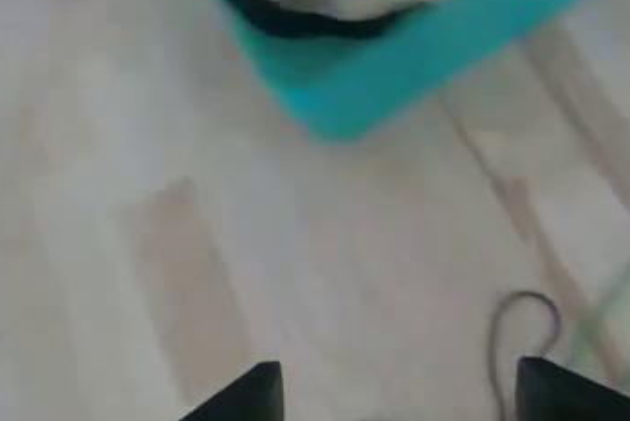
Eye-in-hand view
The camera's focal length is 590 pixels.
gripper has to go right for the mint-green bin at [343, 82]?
Nope.
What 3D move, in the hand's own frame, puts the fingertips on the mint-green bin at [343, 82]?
Left by 0.010 m; up by 0.047 m; forward by 0.175 m.
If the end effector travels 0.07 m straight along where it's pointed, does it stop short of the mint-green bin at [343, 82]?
Yep.
